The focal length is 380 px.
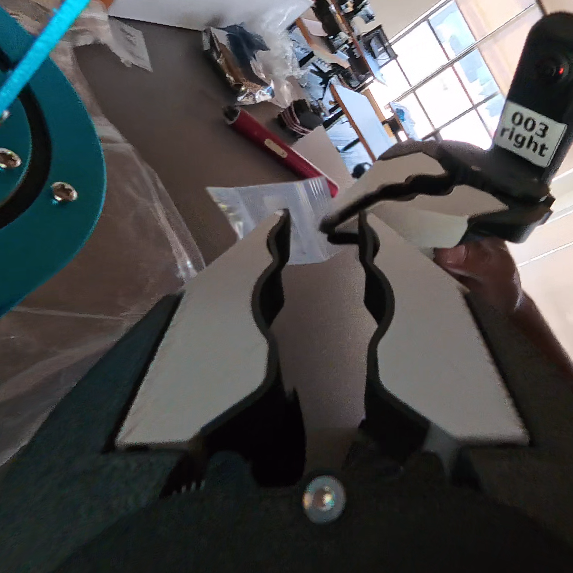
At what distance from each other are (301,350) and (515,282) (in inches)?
6.45

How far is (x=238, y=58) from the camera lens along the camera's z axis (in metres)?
0.38

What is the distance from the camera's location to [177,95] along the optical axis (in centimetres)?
30.8

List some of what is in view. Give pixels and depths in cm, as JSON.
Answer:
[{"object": "counter", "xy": [180, 111], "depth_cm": 30.1}]

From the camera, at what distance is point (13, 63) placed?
12.0 centimetres

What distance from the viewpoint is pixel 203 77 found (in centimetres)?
34.9

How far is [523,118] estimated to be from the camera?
0.676 ft

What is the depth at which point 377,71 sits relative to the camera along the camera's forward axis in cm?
376.4

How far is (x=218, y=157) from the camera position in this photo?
0.32m

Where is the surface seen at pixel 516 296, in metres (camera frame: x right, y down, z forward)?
(0.168, 0.006, 0.261)

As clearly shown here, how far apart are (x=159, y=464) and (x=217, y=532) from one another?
17mm

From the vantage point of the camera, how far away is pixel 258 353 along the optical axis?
0.264 ft

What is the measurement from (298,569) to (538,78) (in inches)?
9.67

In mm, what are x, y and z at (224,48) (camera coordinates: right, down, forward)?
(-59, -239, 368)
